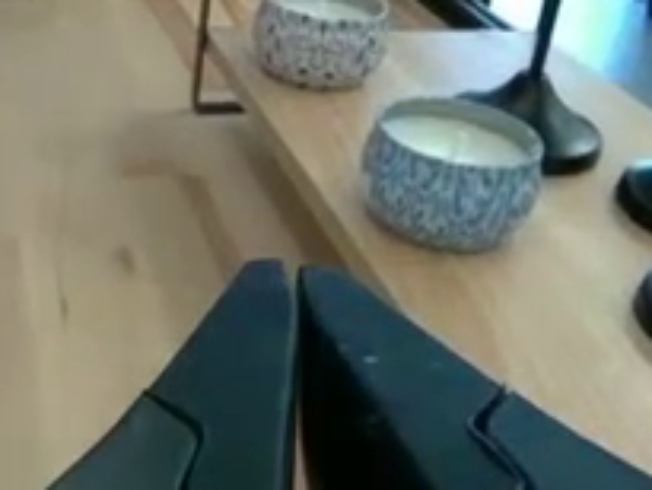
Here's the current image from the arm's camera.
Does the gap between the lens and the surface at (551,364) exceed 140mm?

Yes.

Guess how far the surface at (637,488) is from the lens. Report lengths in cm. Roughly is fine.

7

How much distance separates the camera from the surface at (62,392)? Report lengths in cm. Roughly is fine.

34

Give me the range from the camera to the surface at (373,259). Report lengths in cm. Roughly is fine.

35

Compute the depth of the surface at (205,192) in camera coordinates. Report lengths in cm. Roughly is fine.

47

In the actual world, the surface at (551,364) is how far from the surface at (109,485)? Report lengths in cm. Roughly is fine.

27

